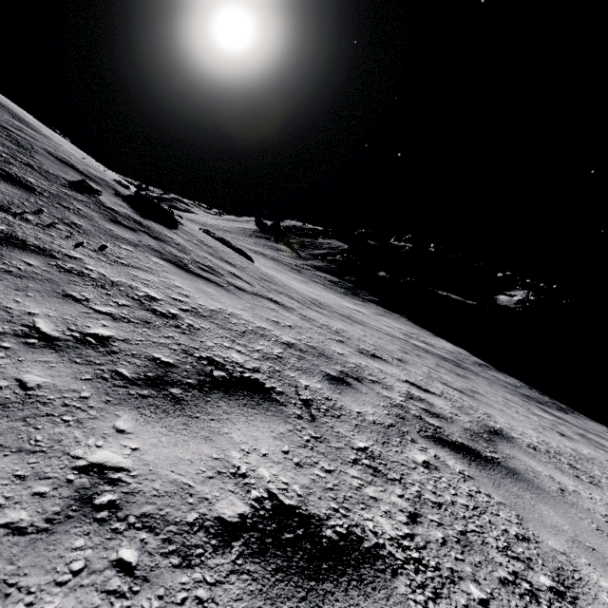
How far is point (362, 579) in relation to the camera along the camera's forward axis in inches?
43.2

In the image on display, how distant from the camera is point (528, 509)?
2.30 meters

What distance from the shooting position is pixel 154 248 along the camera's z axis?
187 inches

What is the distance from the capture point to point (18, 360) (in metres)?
1.29

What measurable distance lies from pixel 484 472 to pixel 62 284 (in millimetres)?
3636

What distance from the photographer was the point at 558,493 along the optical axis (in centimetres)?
296

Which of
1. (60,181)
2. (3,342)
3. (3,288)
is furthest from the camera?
(60,181)

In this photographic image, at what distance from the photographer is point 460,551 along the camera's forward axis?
149cm

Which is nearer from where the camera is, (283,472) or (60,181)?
(283,472)

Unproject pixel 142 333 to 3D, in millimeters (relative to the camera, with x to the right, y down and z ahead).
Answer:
(-1072, 199, 2023)

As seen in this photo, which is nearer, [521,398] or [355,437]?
[355,437]

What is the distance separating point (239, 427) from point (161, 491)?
0.56m

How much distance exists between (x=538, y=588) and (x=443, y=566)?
1.98ft

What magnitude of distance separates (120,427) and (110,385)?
0.28 m

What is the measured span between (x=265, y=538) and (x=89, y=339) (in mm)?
1357

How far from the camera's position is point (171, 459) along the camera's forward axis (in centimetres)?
120

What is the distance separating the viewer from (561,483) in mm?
3350

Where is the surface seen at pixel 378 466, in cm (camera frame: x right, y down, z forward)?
(46, 102, 189)

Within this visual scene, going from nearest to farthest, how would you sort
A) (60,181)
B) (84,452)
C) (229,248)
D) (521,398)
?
(84,452) → (60,181) → (229,248) → (521,398)

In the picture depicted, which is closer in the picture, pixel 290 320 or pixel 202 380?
pixel 202 380

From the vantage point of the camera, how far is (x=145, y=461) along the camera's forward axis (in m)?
1.13

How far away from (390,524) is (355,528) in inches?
9.4

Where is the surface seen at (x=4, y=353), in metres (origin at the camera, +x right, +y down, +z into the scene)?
(-1.26, 0.21, 1.28)
